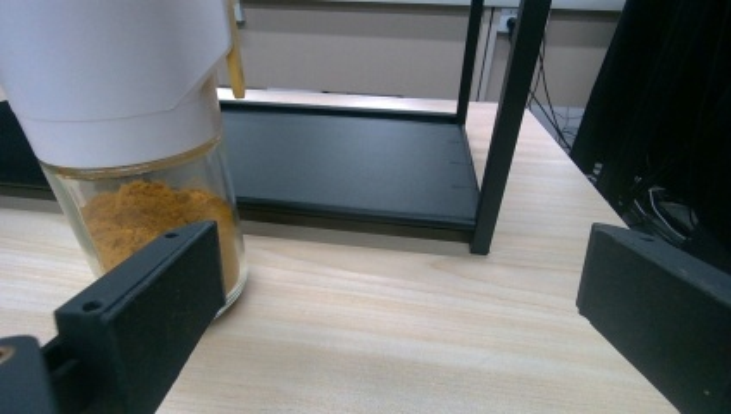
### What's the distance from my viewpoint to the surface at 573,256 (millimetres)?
Maybe 159 mm.

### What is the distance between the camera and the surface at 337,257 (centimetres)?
15.6 cm from the camera.

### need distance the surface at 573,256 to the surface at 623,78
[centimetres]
My estimate is 108.4 cm.

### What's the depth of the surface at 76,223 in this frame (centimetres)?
Looks like 9.7 cm.

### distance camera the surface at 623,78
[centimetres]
It's about 98.9 cm away.

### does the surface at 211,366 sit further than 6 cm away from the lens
Yes

